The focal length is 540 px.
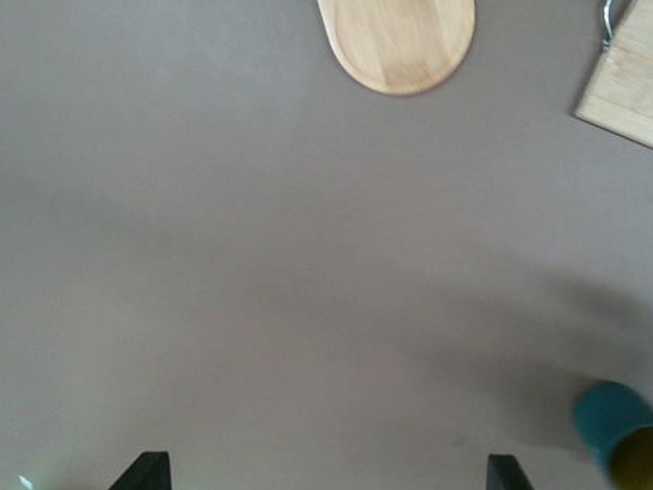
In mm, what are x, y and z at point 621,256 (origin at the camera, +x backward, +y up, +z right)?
(-526, -11, 300)

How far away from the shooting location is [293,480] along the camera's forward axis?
612 mm

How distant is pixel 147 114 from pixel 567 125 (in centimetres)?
41.7

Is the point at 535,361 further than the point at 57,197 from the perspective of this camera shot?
No

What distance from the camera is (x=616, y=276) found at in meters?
0.53

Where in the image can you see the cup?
(628,442)

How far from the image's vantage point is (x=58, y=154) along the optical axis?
1.910ft

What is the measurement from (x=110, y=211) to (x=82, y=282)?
0.09m

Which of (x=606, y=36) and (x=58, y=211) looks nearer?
(x=606, y=36)

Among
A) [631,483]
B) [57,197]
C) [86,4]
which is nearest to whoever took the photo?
[631,483]

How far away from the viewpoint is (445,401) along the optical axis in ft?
1.88

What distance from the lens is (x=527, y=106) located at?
0.52 metres

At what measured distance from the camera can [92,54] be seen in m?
0.56

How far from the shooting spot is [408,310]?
1.845ft

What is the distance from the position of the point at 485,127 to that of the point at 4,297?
55.1 centimetres

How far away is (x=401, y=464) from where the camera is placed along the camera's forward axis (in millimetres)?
592

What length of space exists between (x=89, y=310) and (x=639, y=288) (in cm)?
59.0

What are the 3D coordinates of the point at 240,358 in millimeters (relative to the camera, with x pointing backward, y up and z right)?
(-595, -126, -94)
